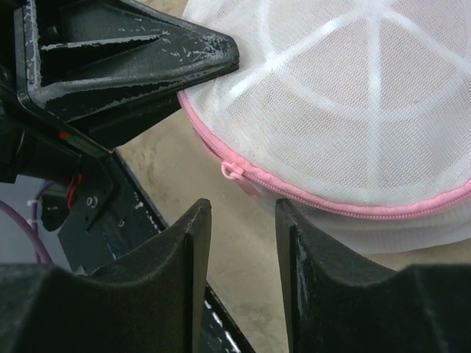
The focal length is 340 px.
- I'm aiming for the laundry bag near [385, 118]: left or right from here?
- right
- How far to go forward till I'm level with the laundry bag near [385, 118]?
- 0.011m
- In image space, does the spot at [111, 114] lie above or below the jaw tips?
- above
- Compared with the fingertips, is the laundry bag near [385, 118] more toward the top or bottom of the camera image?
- top
